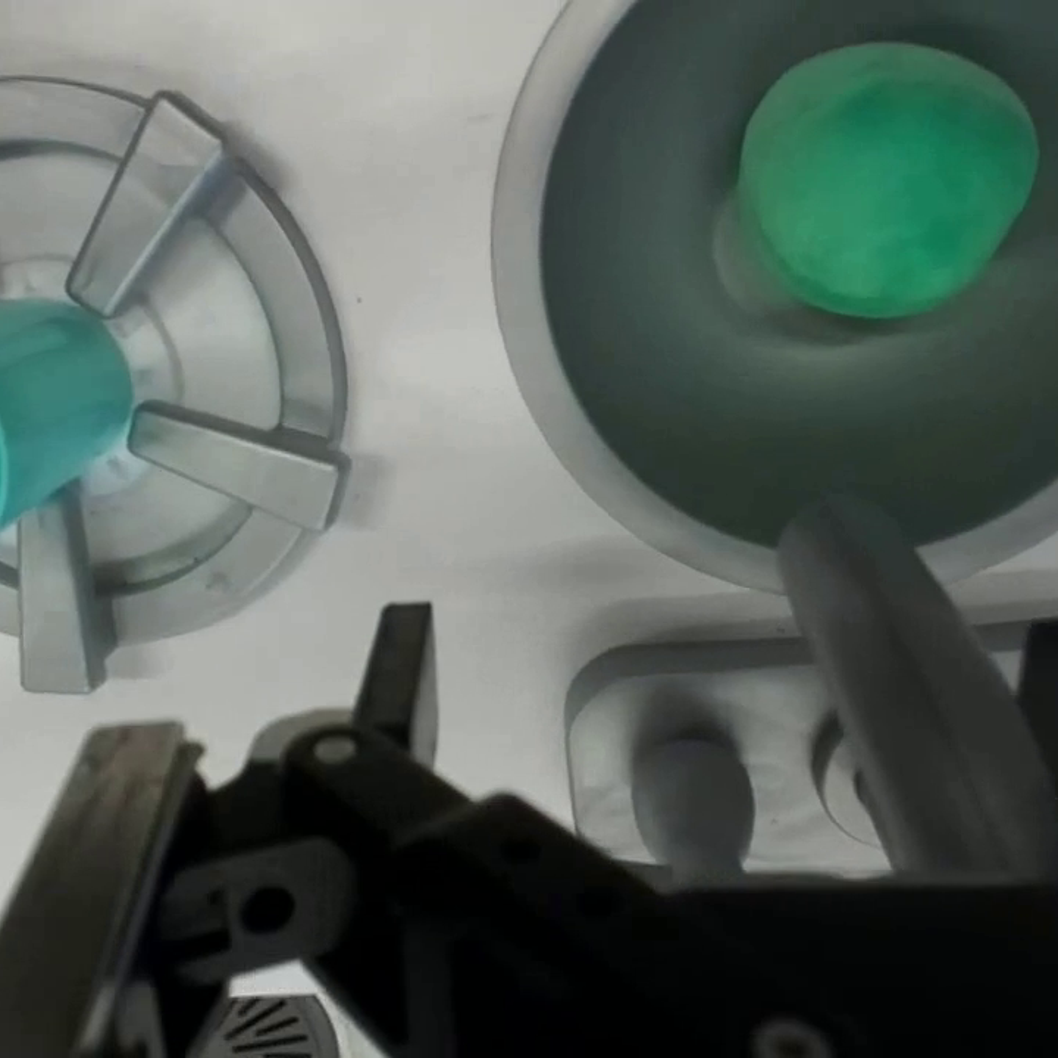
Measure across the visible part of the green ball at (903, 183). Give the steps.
Actual span ≈ 7.3 cm
Opposite edges: (740, 157), (1026, 204)
Span in pixels = sqrt((1026 - 740)^2 + (204 - 157)^2) = 290 px
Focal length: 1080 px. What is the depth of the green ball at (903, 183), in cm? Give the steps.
Distance = focal length * actual span / span in pixels = 1080 * 7.3 / 290 = 27.2 cm
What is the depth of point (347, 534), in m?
0.286
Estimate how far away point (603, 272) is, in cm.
27.2
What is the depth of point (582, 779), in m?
0.271
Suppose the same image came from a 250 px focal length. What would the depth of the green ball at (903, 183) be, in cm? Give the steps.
Distance = focal length * actual span / span in pixels = 250 * 7.3 / 290 = 6.3 cm
